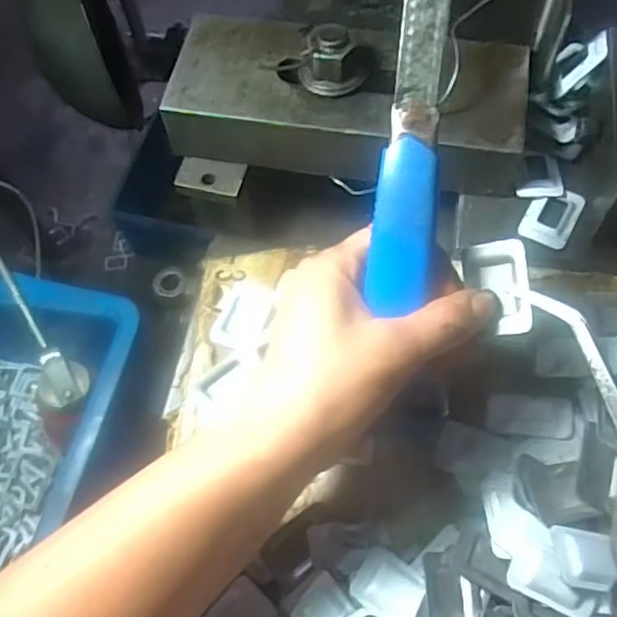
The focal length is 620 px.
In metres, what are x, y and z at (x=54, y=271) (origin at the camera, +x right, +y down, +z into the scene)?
(-0.563, -0.082, 1.376)

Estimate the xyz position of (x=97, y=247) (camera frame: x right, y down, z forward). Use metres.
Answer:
(-0.490, -0.142, 1.445)

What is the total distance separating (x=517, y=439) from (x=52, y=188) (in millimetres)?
1416

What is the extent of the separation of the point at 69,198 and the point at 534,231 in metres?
1.336

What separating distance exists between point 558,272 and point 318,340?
0.552 ft

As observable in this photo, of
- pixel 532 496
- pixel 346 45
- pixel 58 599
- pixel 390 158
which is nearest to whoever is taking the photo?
pixel 58 599

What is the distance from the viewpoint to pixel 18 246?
4.313 ft

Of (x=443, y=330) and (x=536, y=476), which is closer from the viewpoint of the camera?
(x=443, y=330)

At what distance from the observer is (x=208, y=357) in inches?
13.90

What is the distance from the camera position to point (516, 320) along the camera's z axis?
266 millimetres

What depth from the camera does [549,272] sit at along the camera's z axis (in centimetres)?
34.5

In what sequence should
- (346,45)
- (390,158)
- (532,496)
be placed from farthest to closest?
(346,45), (532,496), (390,158)

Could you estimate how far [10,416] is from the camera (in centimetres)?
57.6

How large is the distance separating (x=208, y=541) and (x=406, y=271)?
13.2cm

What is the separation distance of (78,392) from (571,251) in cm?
35.7

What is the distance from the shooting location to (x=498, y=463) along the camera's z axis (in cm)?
30.5

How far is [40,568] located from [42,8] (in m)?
0.413

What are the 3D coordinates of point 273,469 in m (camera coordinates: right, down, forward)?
(-0.013, 0.060, 0.232)

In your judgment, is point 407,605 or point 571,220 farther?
point 571,220

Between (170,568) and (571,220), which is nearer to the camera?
(170,568)

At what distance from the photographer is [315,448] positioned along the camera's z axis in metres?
0.235

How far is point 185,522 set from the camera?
0.229 meters

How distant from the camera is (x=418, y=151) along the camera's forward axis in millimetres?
252
